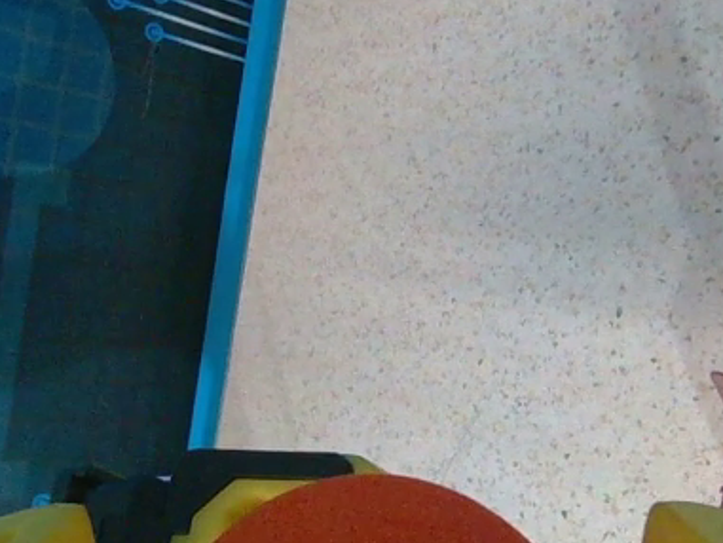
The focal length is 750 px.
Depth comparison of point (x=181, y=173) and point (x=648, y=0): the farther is point (x=181, y=173).
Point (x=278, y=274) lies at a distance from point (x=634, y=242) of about 34.0 cm.
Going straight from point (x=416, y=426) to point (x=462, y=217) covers 13.4 cm.
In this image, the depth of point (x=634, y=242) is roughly 36.2 cm.
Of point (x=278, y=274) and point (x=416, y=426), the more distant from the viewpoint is point (x=278, y=274).
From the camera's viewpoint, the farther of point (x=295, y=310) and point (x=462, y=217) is point (x=295, y=310).
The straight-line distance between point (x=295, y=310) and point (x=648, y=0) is 34.7 cm.
